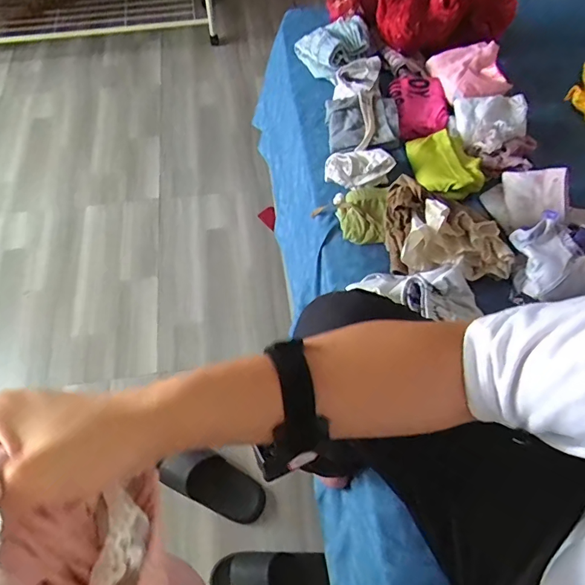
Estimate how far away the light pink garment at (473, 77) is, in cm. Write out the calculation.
Edges: (425, 67), (498, 50)
True size ≈ 15.5 cm
Apparent size = √((498 - 425)² + (67 - 50)²) = 75 px
Focal length ≈ 440 px
Depth = focal length · true size / apparent size = 440 · 15.5 / 75 = 90.9 cm
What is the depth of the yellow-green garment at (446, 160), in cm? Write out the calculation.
Edges: (434, 133), (461, 200)
True size ≈ 13.3 cm
Apparent size = √((461 - 434)² + (200 - 133)²) = 72 px
Depth = focal length · true size / apparent size = 440 · 13.3 / 72 = 81.3 cm
